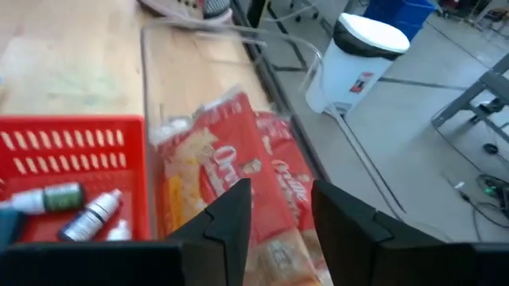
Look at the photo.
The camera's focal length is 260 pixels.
In the comparison of the small bottle near column 85, row 225 and the red printed package near column 290, row 167, the gripper's nearest is the red printed package.
